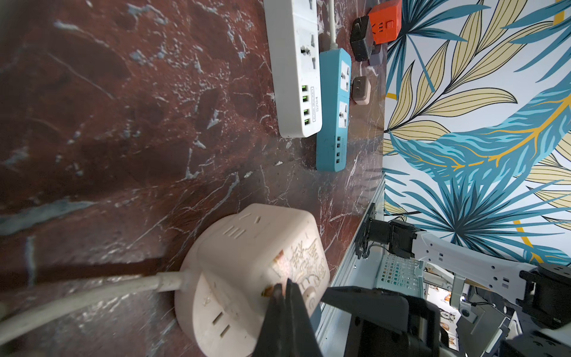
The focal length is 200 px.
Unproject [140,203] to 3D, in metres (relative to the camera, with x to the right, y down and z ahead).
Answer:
(-0.087, 0.015, 0.121)

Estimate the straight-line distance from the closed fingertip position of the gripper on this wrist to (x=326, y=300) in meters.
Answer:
0.069

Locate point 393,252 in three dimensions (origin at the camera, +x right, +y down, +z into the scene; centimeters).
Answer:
(29.8, 19.2, 54.7)

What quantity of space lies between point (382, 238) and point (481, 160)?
43.0 cm

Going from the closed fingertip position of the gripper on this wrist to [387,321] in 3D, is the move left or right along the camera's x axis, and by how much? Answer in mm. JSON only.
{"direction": "right", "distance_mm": 71}

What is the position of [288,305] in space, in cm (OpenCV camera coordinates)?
(0.2, 4.7, 7.8)

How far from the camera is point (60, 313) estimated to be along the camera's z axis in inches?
3.65

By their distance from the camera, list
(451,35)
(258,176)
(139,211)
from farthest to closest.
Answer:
1. (451,35)
2. (258,176)
3. (139,211)

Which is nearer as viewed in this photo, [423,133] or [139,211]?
[139,211]

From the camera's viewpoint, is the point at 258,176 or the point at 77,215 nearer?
the point at 77,215

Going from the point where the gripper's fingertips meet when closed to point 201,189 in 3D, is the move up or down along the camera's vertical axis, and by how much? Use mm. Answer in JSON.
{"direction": "up", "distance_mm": 42}

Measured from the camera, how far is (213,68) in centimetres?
15.1

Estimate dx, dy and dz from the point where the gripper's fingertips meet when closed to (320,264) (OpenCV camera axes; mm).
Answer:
(22, 0, 30)

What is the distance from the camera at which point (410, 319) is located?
0.152m

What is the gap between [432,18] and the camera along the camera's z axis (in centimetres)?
59.6

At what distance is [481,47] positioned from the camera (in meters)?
0.561

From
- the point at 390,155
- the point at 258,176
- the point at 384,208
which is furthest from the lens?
the point at 384,208

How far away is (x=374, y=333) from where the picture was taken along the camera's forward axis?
0.546ft

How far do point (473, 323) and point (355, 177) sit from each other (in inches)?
32.42

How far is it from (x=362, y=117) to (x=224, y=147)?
42.8cm

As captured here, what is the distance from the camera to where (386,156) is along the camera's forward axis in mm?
831

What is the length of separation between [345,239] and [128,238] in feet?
1.467

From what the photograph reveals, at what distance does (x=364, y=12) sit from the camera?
42.1cm

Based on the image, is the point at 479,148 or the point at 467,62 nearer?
the point at 467,62

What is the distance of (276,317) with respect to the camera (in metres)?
0.072

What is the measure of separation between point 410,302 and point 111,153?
22.1cm

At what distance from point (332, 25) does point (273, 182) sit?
0.753 feet
